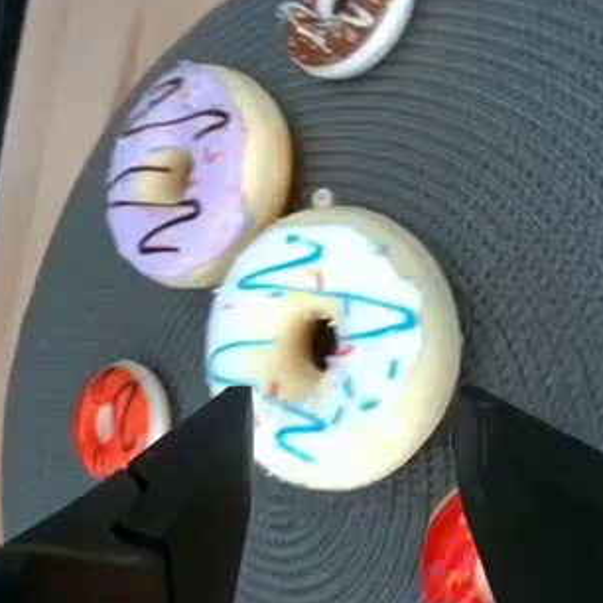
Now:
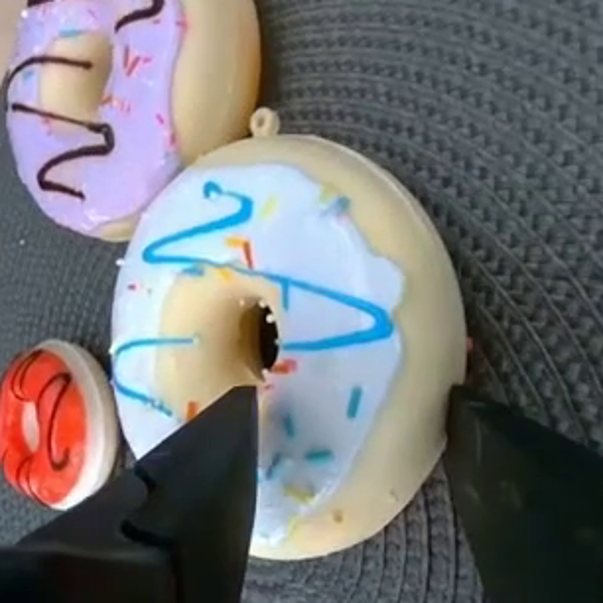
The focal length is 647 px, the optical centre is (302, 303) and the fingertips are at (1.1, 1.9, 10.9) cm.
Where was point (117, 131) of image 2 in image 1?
[204, 202]
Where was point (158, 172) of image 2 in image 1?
[237, 231]
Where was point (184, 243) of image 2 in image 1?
[270, 275]
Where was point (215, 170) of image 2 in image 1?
[292, 228]
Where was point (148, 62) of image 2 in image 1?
[222, 155]
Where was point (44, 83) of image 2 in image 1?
[139, 184]
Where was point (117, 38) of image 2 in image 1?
[196, 144]
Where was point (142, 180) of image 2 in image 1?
[225, 237]
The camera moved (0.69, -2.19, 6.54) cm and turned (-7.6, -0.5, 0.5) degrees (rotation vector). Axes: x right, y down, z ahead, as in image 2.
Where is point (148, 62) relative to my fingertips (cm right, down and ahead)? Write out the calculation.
Match in image 1: (222, 155)
Lens distortion: small
With the camera's turn undone = (222, 155) rotated by (7.6, 0.5, -0.5) degrees = (223, 62)
Disparity in x = 223 − 148 = 75 px
Pixels from centre = 223 − 302 = -79 px
Depth = (focal length × move right − pixels from centre × move ahead) / disparity = (647 × 0.69 − (-79) × 6.54) / 75 = (446.43 − (-516.66)) / 75 = 963.09 / 75 = 12.8 cm
Right of the camera = (x − centre x) × depth / focal length = (148 − 302) × 12.8 / 647 = -3.0 cm
Down from the camera = (y − centre y) × depth / focal length = (62 − 303) × 12.8 / 647 = -4.8 cm
Offset = (right, down, depth) − fingertips = (-3.0, -4.8, 12.8) − (1.1, 1.9, 10.9) = (-4.1, -6.7, 1.9) cm
Between the fingers? no
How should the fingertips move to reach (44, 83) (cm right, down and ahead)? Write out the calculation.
Match in image 1: (139, 184)
Lens distortion: small
With the camera's turn undone = (139, 184) rotated by (7.6, 0.5, -0.5) degrees = (138, 94)
Disparity in x = 138 − 44 = 94 px
Pixels from centre = 138 − 302 = -164 px
Depth = (focal length × move right − pixels from centre × move ahead) / disparity = (647 × 0.69 − (-164) × 6.54) / 94 = (446.43 − (-1072.56)) / 94 = 1518.99 / 94 = 16.2 cm
Right of the camera = (x − centre x) × depth / focal length = (44 − 302) × 16.2 / 647 = -6.5 cm
Down from the camera = (y − centre y) × depth / focal length = (83 − 303) × 16.2 / 647 = -5.5 cm
Offset = (right, down, depth) − fingertips = (-6.5, -5.5, 16.2) − (1.1, 1.9, 10.9) = (-7.6, -7.4, 5.3) cm
Between the fingers? no
